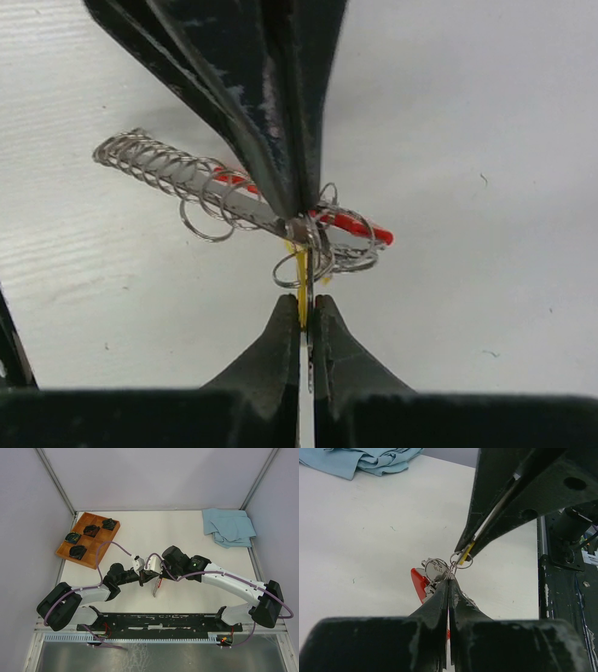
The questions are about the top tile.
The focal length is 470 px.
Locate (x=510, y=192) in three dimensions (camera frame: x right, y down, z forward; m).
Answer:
(0.147, -0.022, 0.324)

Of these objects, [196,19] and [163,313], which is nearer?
[196,19]

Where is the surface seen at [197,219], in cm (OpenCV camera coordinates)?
(-6.0, -0.3, 28.1)

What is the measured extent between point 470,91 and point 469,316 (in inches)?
6.24

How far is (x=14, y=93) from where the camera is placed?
0.812ft

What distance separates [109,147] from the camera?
25.5cm

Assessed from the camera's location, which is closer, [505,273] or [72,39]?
[72,39]

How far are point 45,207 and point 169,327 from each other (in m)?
0.099

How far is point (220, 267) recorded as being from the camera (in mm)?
290

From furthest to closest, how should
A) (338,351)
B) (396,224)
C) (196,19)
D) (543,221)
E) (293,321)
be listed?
(543,221) → (396,224) → (293,321) → (338,351) → (196,19)

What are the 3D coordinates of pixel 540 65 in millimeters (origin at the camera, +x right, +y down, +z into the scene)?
(159, -104, 309)

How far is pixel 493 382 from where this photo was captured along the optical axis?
358 mm

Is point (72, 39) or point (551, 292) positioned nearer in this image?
point (72, 39)

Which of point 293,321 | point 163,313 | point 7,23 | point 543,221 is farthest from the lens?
point 543,221

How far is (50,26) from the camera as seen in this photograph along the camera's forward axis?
245 mm

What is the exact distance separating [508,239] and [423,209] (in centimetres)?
7.3

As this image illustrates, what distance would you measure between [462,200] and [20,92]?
10.49 inches

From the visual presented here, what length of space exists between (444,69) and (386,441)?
0.299 metres

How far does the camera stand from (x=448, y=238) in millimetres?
321

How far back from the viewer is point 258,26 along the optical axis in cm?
8.4

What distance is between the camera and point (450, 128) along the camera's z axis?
11.97 inches

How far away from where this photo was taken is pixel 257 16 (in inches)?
3.22

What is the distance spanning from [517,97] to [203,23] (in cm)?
28.7
